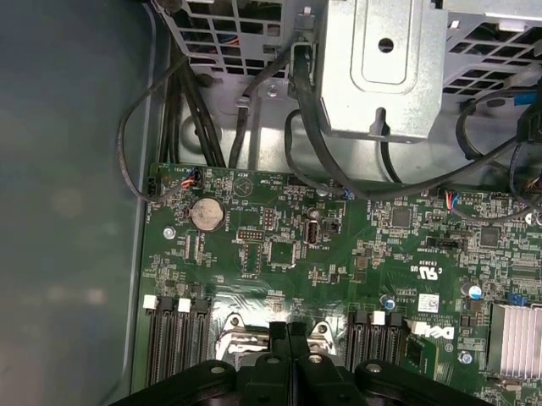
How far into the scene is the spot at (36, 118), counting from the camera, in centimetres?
11.2 centimetres

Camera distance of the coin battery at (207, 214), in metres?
0.207 metres

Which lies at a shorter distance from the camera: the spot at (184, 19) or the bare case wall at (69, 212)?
The bare case wall at (69, 212)

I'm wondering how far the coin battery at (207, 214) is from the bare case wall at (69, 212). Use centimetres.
8.4 centimetres

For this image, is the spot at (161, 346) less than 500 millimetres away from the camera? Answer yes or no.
Yes

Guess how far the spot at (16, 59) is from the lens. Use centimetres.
9.9 centimetres

